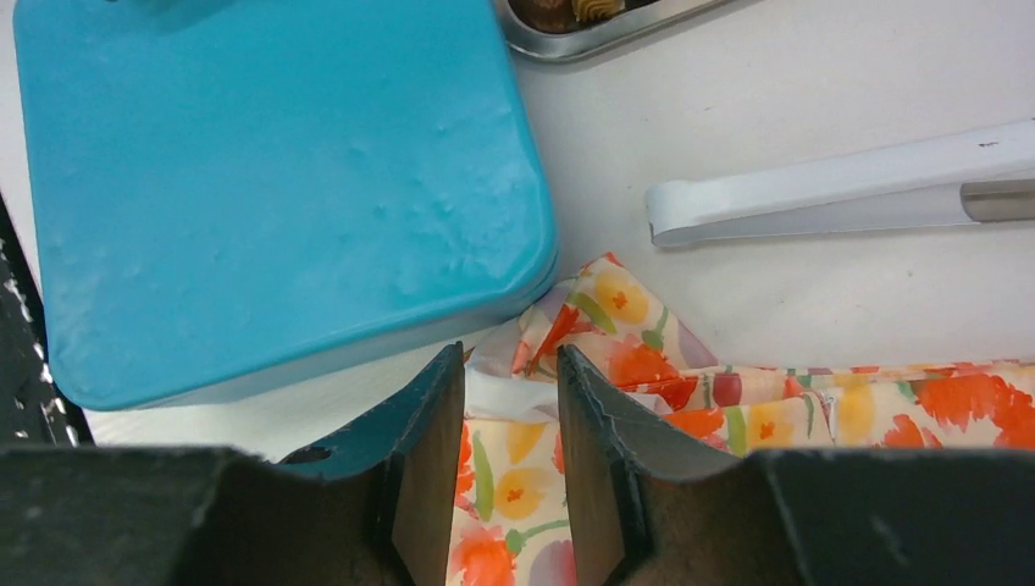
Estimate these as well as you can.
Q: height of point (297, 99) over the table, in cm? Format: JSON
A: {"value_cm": 7}
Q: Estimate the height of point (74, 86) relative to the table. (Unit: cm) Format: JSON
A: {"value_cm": 7}
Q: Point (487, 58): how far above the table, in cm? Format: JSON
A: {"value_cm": 7}
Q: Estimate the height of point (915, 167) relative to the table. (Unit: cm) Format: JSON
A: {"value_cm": 4}
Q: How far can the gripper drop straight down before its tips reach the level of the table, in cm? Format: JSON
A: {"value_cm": 9}
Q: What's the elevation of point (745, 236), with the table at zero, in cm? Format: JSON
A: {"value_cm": 0}
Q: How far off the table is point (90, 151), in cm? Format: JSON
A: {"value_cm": 7}
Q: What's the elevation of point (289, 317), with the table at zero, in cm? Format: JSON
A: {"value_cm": 7}
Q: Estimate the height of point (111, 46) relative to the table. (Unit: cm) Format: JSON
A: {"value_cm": 7}
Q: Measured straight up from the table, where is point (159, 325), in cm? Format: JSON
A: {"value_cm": 7}
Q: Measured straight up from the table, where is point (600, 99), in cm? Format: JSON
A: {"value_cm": 0}
